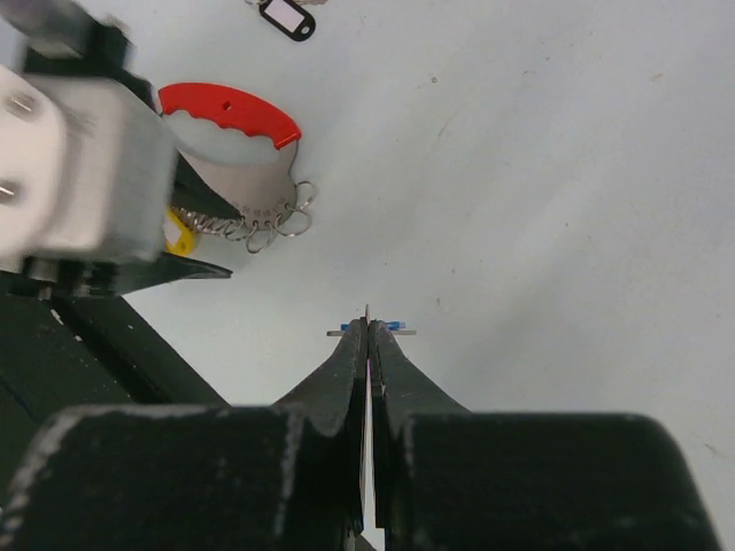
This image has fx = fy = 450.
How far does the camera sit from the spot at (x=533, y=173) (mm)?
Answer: 269 millimeters
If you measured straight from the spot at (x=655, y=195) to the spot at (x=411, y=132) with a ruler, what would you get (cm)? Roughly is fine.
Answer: 15 centimeters
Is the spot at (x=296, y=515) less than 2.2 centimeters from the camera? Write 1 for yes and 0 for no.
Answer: 0
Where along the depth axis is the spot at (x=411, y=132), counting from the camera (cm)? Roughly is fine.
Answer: 29 centimeters
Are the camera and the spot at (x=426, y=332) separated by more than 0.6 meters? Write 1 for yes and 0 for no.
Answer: 0
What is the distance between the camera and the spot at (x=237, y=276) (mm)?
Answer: 298 millimeters
